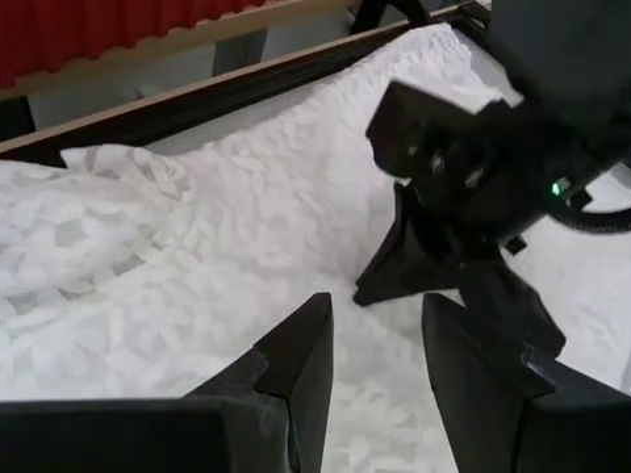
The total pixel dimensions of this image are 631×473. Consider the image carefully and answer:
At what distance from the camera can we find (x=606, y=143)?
17.1 centimetres

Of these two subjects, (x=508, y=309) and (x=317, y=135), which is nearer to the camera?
(x=508, y=309)

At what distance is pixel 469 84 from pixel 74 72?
0.422m

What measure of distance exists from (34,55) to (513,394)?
1.091 feet

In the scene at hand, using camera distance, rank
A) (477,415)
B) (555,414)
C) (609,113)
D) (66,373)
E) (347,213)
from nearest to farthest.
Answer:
1. (555,414)
2. (477,415)
3. (609,113)
4. (66,373)
5. (347,213)

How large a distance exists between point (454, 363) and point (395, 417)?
0.202 metres

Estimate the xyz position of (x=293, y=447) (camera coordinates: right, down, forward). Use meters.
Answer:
(-0.003, 0.031, 0.062)

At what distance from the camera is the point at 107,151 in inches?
10.69

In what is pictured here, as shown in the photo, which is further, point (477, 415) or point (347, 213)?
point (347, 213)

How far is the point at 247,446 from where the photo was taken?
0.137 feet

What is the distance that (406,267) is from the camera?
255mm

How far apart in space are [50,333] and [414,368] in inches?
8.51

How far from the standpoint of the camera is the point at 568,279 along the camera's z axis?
0.392m

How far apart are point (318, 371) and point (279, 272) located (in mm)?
210

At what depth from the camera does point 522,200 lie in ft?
0.680

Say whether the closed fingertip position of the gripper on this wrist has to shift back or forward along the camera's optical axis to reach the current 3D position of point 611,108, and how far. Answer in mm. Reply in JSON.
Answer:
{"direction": "forward", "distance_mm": 37}

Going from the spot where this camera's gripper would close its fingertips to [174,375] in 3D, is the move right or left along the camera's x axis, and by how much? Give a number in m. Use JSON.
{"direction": "left", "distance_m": 0.092}

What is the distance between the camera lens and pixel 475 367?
0.232 ft

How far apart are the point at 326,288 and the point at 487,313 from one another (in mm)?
125

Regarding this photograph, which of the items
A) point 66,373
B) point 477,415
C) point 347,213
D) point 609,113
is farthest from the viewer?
point 347,213

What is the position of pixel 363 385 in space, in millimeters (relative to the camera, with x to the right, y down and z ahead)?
(30, 94, 265)

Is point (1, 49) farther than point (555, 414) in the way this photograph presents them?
Yes

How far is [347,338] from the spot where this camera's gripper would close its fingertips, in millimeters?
177

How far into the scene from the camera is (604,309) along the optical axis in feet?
1.267

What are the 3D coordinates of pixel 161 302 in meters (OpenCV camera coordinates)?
(-0.089, 0.038, 0.250)

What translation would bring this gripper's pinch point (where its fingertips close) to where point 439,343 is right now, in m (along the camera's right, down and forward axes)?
(0.011, 0.003, -0.020)

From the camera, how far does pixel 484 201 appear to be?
0.215 metres
